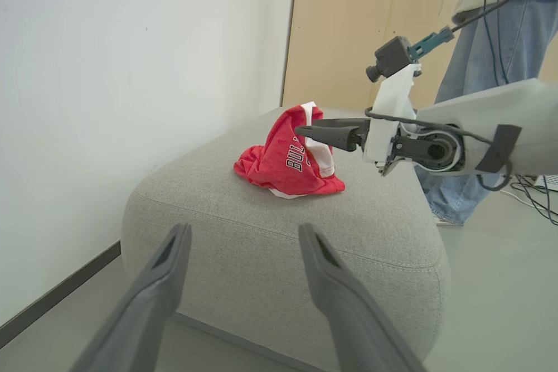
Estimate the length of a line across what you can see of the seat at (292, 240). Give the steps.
Physical size ≈ 51.5 cm
Endpoints: (147, 177), (444, 307)
Apparent size = √((444 - 147)² + (307 - 177)²) = 324 px
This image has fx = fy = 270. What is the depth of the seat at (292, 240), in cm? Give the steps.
Depth = focal length · physical size / apparent size = 270 · 51.5 / 324 = 42.9 cm
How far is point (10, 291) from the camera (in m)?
0.56
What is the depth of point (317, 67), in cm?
177.1
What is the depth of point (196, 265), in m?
0.45
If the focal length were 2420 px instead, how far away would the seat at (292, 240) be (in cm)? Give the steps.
Depth = focal length · physical size / apparent size = 2420 · 51.5 / 324 = 384.7 cm
